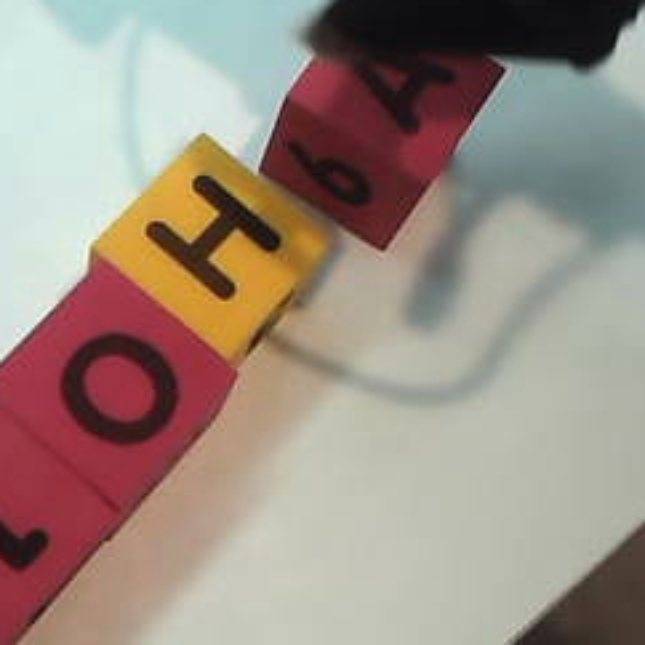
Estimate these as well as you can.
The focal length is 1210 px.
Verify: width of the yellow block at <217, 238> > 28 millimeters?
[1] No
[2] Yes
[2] Yes
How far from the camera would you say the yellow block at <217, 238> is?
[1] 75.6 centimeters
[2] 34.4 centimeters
[2] 34.4 centimeters
